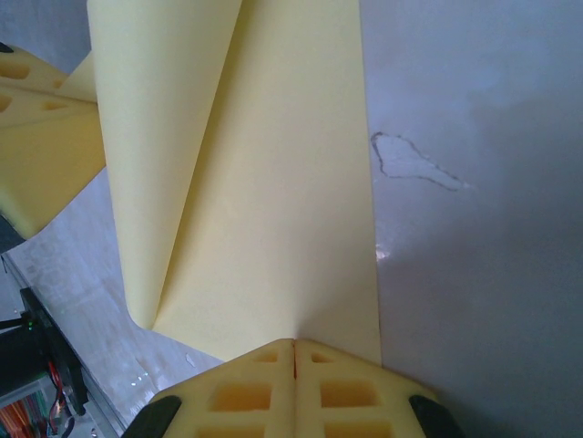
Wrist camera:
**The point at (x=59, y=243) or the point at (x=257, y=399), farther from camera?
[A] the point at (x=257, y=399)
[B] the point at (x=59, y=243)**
[B] the point at (x=59, y=243)

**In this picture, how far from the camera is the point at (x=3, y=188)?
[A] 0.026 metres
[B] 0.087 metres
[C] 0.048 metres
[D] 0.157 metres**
[B] 0.087 metres

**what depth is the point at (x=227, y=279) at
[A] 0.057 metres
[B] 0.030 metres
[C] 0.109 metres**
[C] 0.109 metres

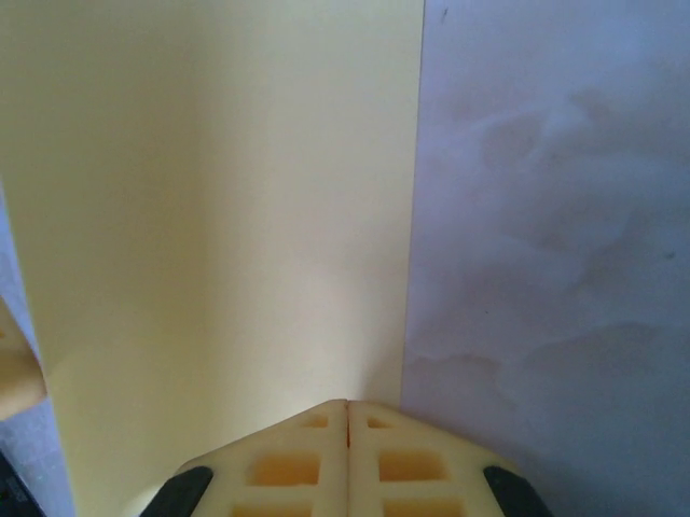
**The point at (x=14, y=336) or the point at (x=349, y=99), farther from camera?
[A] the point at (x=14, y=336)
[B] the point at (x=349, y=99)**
[A] the point at (x=14, y=336)

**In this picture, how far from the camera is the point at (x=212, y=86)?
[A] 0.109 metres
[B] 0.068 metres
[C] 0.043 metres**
[A] 0.109 metres

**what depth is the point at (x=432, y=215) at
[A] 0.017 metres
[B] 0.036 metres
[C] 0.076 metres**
[C] 0.076 metres

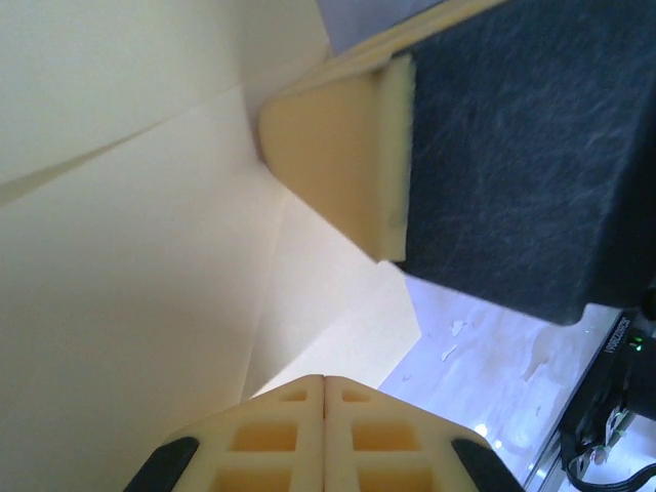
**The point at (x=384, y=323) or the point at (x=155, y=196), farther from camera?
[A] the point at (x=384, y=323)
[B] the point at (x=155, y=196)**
[A] the point at (x=384, y=323)

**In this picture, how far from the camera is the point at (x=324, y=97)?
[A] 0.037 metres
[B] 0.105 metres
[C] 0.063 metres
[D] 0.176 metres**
[C] 0.063 metres

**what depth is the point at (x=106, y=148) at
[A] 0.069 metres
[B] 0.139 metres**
[A] 0.069 metres

